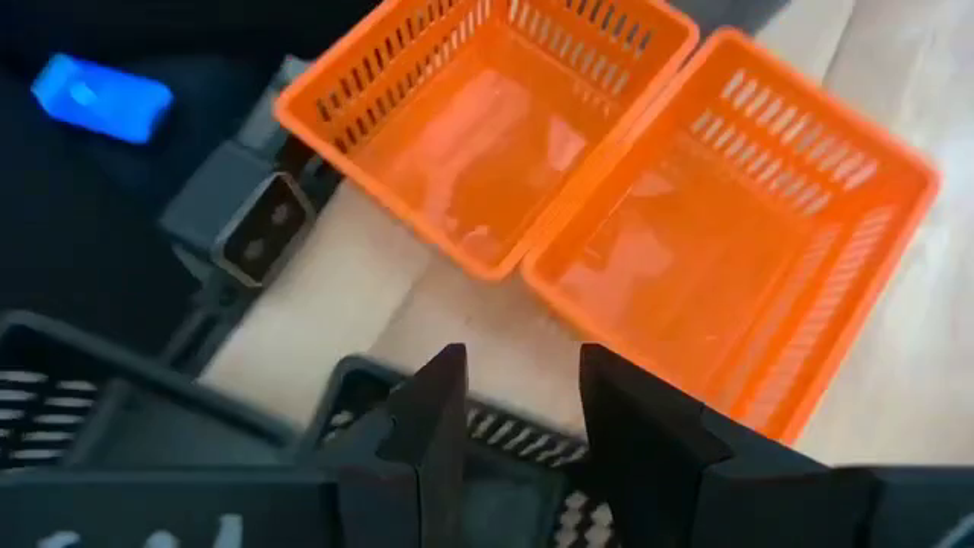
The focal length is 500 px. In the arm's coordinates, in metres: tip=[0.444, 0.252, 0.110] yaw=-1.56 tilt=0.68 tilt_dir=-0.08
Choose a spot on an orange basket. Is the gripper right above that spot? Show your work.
Orange basket: pixel (719, 251)
Where the gripper would land: (488, 399)
Gap right in the picture ≈ 0.119 m
Gap up in the picture ≈ 0.074 m
Picture right, in the arm's axes = (cos(yaw), sin(yaw)) = (cos(-1.56), sin(-1.56)) = (0.011, -1.000)
Picture up, in the arm's axes = (-sin(yaw), cos(yaw)) = (1.000, 0.011)
Move = gap right * picture right + gap up * picture up = 0.119 * (0.011, -1.000) + 0.074 * (1.000, 0.011) = (0.075, -0.118) m
New position = tip + move = (0.444, 0.252) + (0.075, -0.118) = (0.519, 0.134) m
Distance to move = sqrt(0.075^2 + (-0.118)^2) = 0.140 m
Lined up (within 0.02 m)? 0.140 >= 0.02, so no
